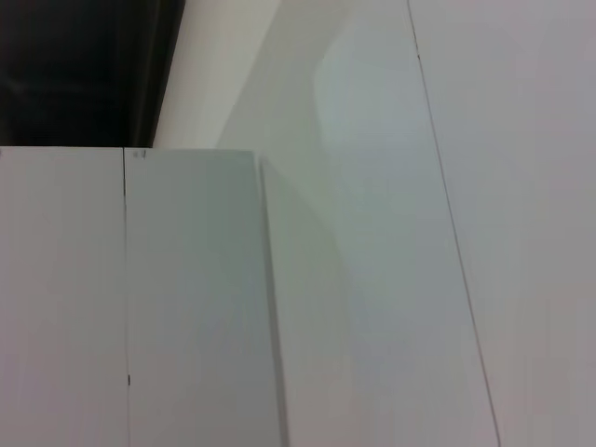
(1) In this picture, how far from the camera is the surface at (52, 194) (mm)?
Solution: 1360 mm
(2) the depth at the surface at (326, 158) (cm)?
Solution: 108.0 cm
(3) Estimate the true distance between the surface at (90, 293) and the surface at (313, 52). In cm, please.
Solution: 73.8 cm
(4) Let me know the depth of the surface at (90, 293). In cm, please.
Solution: 130.8 cm
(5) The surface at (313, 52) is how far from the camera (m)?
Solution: 1.123 m
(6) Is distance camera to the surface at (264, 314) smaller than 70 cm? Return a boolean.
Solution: false
